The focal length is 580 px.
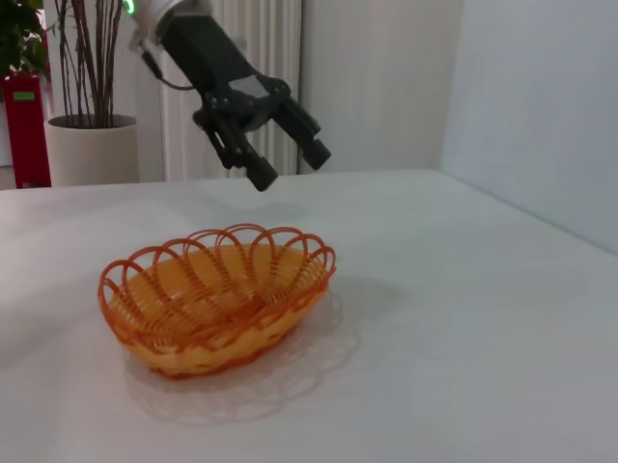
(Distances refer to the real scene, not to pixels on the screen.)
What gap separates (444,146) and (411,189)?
0.131 meters

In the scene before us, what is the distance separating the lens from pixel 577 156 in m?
0.611

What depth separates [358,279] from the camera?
0.485 meters

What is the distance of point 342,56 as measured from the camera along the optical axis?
133.2cm

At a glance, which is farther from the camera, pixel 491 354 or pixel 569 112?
pixel 569 112

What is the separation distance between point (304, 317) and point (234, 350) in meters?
0.090

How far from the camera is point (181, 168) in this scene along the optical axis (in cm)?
165.7

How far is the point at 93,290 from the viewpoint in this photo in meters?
0.443

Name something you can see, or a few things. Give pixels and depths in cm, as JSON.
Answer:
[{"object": "potted plant", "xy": [92, 145], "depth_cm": 184.8}, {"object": "white radiator", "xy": [261, 58], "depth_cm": 152.8}]

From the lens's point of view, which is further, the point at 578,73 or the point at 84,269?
the point at 578,73

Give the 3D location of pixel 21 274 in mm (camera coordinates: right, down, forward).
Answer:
(-231, 33, 465)

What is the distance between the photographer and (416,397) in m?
0.339

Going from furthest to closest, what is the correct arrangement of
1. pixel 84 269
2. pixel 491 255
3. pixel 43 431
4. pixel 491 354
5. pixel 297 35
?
1. pixel 297 35
2. pixel 491 255
3. pixel 84 269
4. pixel 491 354
5. pixel 43 431

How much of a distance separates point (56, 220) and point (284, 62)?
1.074 metres

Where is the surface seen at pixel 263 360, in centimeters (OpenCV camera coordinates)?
(-3.3, 8.0, 36.6)

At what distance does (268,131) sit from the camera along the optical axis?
1.671 meters

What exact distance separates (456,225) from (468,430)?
335 millimetres

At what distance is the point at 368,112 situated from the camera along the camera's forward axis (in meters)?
1.238
